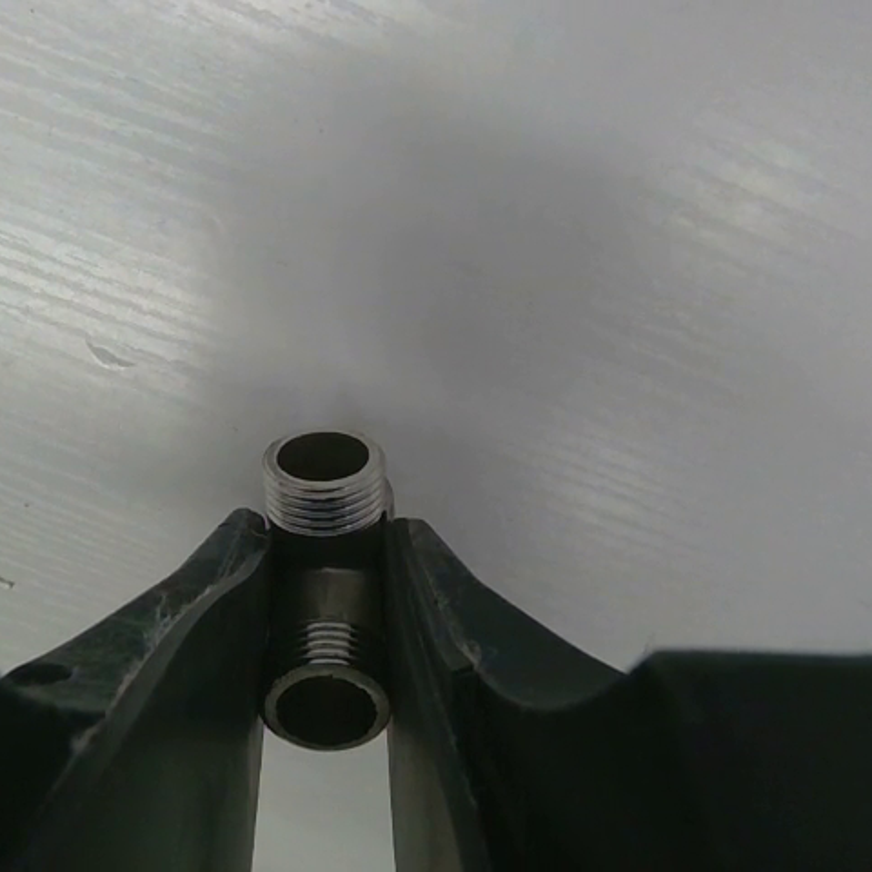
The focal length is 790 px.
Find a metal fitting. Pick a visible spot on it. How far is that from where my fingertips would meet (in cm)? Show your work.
Where the fingertips would meet: pixel (327, 529), depth ≈ 14.9 cm
Metal fitting: pixel (322, 467), depth ≈ 13.6 cm
Forward = object depth - fingertip depth = 13.6 - 14.9 = -1.3 cm
Right of the fingertips ≈ -0.1 cm
Down from the fingertips ≈ -1.2 cm
Distance = sqrt(forward^2 + right^2 + down^2) = sqrt((-1.3)^2 + (-0.1)^2 + (-1.2)^2) = 1.8 cm
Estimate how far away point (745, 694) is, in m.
0.033
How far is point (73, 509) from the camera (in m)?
0.162
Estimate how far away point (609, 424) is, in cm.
15.8
